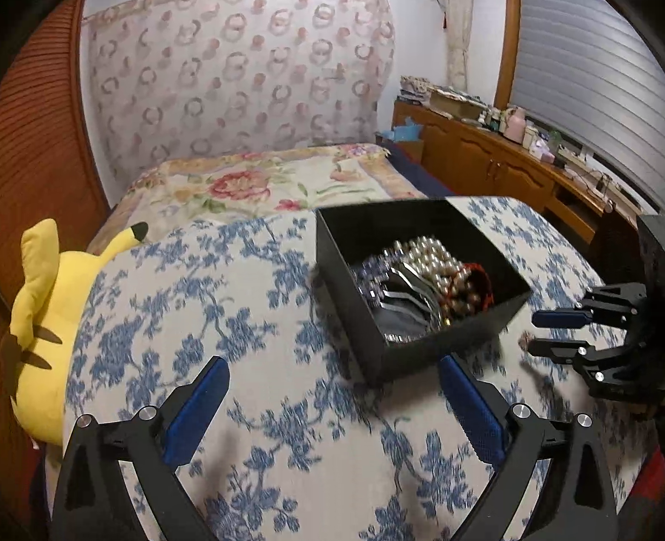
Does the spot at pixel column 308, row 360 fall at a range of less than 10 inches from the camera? Yes
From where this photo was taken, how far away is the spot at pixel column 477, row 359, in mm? 172 millimetres
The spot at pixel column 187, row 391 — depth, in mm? 77 millimetres
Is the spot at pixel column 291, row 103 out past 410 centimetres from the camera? No
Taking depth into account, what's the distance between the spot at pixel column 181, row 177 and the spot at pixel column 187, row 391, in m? 1.218 metres
